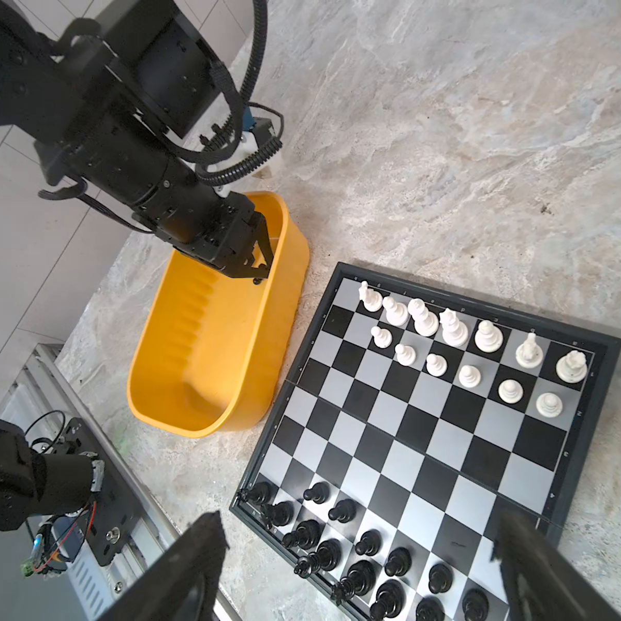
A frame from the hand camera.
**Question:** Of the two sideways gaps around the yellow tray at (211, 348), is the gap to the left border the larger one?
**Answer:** no

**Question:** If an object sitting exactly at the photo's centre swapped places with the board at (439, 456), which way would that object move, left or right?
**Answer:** right

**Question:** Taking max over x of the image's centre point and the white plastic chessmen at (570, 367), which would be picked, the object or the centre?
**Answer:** the object

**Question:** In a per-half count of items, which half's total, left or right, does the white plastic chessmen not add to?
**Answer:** left

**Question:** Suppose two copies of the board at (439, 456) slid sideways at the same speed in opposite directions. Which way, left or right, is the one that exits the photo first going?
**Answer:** right

